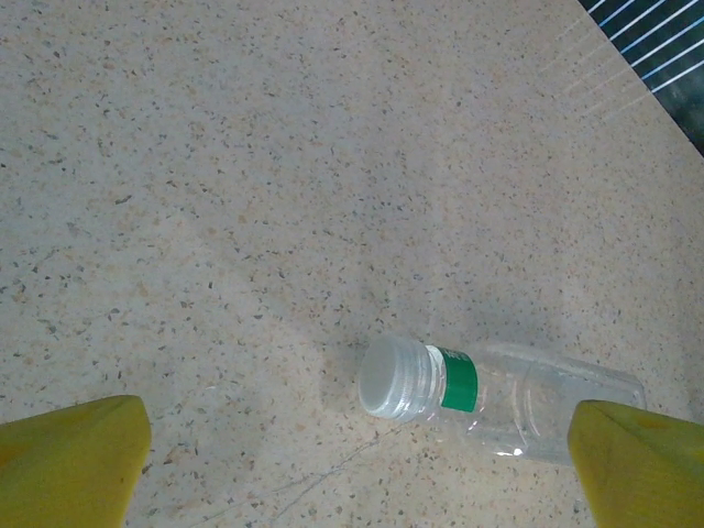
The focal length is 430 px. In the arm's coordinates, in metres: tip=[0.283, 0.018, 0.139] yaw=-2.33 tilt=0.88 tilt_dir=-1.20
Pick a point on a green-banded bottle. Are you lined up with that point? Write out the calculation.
Green-banded bottle: pixel (484, 394)
Where the gripper would land, going straight down: (233, 405)
Offset right in the image ≈ 0.110 m
Offset up in the image ≈ 0.006 m
Image right, in the arm's axes = (cos(yaw), sin(yaw)) = (cos(-2.33), sin(-2.33)) = (-0.688, -0.725)
Image up, in the arm's axes = (-sin(yaw), cos(yaw)) = (0.725, -0.688)
Move = offset right * image right + offset up * image up = 0.110 * (-0.688, -0.725) + 0.006 * (0.725, -0.688) = (-0.071, -0.084) m
Target = tip + move = (0.283, 0.018) + (-0.071, -0.084) = (0.212, -0.066) m
Length of the move = sqrt((-0.071)^2 + (-0.084)^2) = 0.110 m
Lined up (within 0.02 m)? 0.110 >= 0.02, so no
